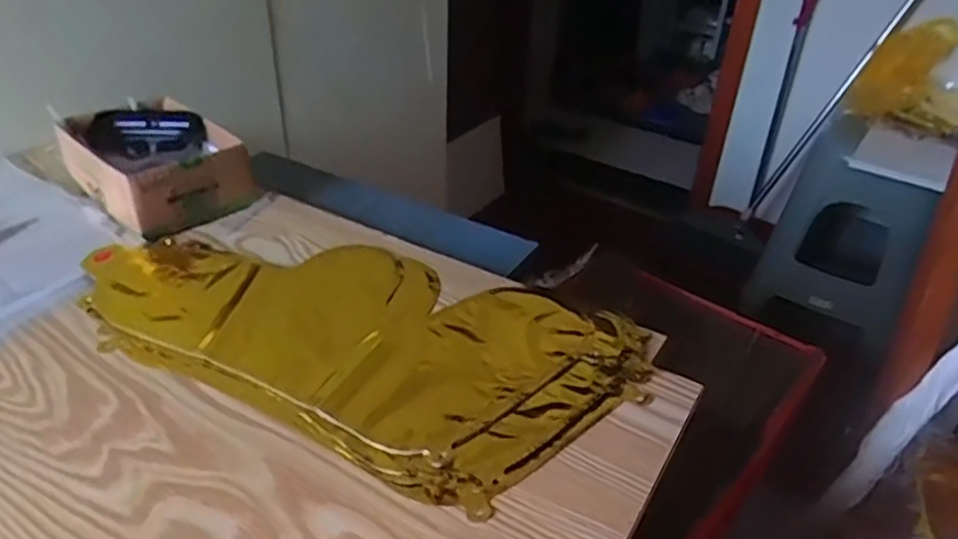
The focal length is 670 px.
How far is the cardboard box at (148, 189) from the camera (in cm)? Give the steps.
Edges: (68, 173), (255, 181)
True size ≈ 19.5 cm
Size in pixels = √((255 − 68)² + (181 − 173)²) = 187 px
Depth = focal length × true size ÷ size in pixels = 670 × 19.5 ÷ 187 = 69.9 cm
